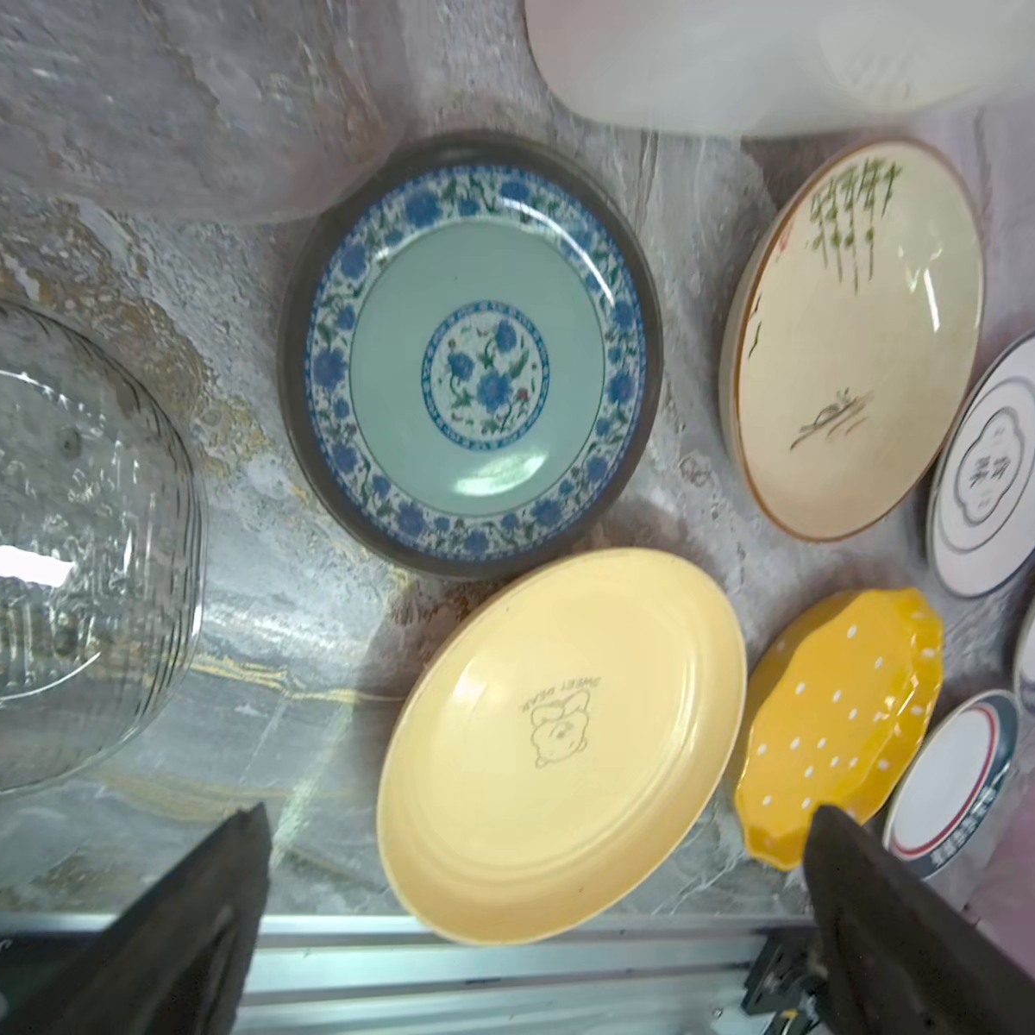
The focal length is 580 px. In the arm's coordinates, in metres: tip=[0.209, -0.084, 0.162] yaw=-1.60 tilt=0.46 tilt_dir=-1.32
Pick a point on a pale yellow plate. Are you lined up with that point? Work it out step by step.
Pale yellow plate: pixel (569, 724)
Spot straight below the gripper: (367, 533)
Error right in the image: about 0.095 m
Error up in the image: about -0.123 m
Image right, in the arm's axes = (cos(yaw), sin(yaw)) = (cos(-1.60), sin(-1.60)) = (-0.029, -1.000)
Image up, in the arm's axes = (-sin(yaw), cos(yaw)) = (1.000, -0.029)
Move = error right * image right + error up * image up = 0.095 * (-0.029, -1.000) + (-0.123) * (1.000, -0.029) = (-0.126, -0.091) m
Goal = tip + move = (0.209, -0.084) + (-0.126, -0.091) = (0.083, -0.175) m
Distance to move = sqrt((-0.126)^2 + (-0.091)^2) = 0.155 m
Lined up (within 0.02 m)? 0.155 >= 0.02, so no
